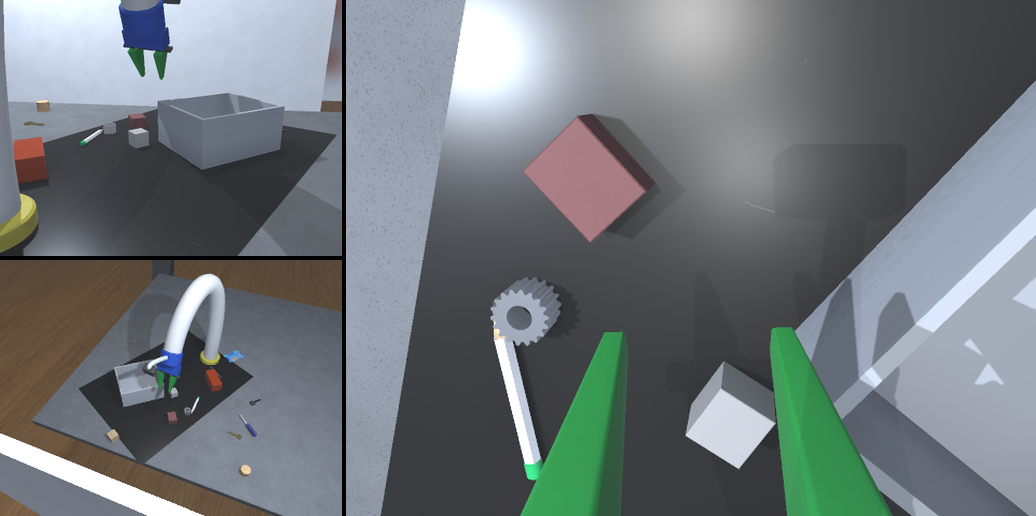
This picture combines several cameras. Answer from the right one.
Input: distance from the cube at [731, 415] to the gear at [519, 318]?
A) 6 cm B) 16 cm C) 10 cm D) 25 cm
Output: C
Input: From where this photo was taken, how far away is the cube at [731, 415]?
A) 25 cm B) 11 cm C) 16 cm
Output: A
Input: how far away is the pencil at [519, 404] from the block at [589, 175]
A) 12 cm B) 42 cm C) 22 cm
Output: A
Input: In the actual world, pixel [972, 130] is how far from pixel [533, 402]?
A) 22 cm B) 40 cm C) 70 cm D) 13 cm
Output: A
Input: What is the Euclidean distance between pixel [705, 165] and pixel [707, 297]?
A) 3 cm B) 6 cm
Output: B
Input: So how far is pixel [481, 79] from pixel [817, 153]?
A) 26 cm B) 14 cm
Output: B
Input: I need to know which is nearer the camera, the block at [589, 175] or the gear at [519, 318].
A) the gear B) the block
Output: B
